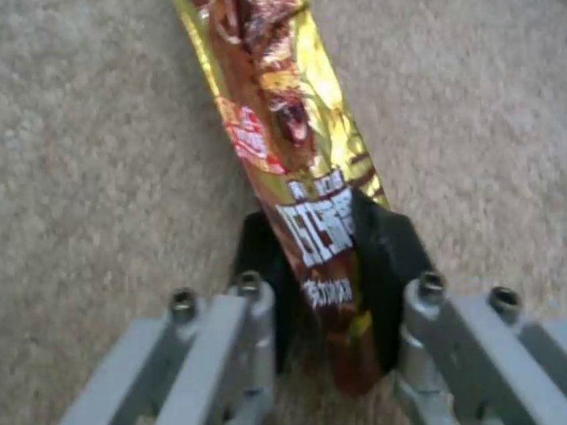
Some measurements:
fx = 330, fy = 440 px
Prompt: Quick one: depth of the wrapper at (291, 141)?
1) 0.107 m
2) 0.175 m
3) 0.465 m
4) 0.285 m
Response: 1

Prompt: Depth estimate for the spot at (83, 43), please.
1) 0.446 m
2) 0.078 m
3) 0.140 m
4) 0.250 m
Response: 3

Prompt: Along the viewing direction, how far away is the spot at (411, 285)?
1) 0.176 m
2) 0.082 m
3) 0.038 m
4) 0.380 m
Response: 2

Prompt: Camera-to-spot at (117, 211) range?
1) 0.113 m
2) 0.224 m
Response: 1

